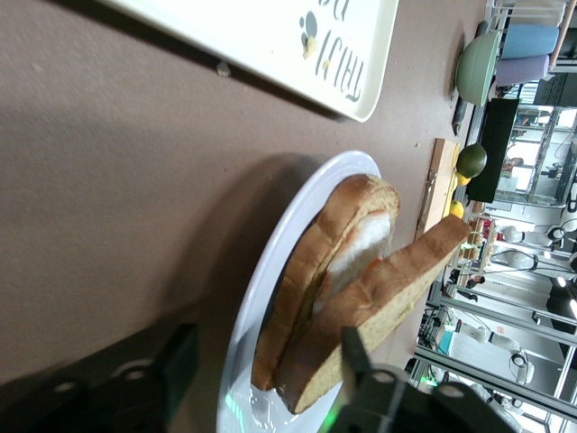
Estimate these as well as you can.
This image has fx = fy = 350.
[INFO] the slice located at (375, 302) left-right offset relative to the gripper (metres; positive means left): -0.05
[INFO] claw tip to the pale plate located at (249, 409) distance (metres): 0.04
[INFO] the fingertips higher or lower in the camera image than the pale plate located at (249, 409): higher
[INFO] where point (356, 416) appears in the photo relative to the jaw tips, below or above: below
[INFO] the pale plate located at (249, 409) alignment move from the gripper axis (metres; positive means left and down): [0.01, 0.03]
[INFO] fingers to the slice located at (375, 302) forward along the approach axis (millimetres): 13
